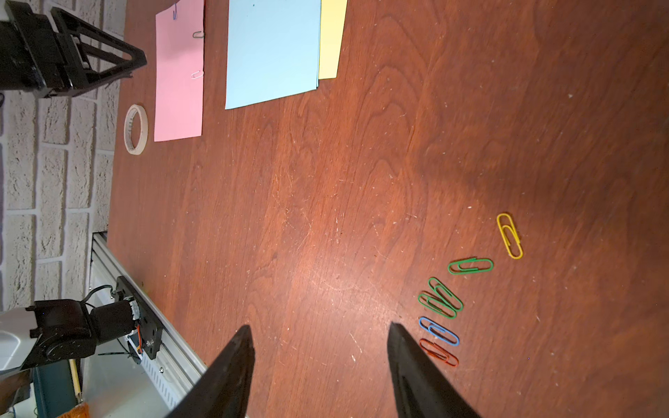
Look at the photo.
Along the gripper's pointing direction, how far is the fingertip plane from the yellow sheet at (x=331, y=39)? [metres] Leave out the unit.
0.206

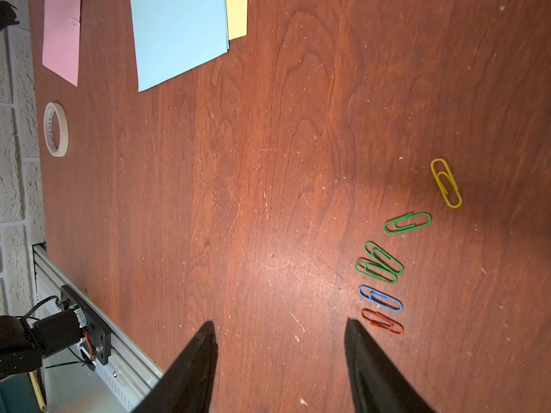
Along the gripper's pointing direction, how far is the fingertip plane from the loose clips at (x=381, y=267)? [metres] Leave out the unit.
0.062

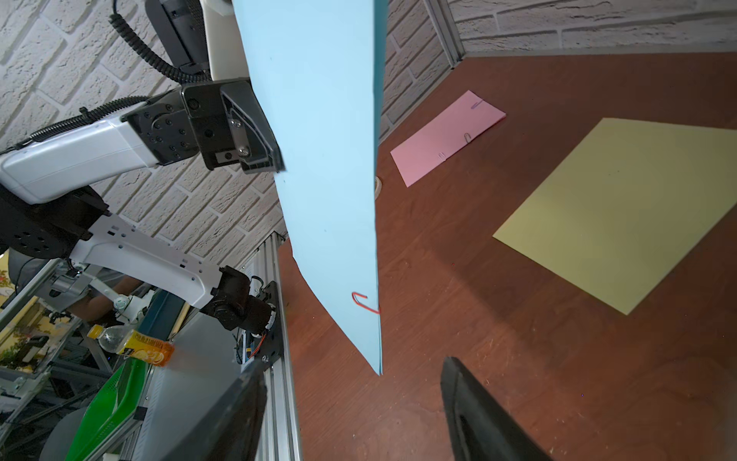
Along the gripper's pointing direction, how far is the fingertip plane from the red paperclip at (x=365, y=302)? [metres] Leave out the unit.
0.049

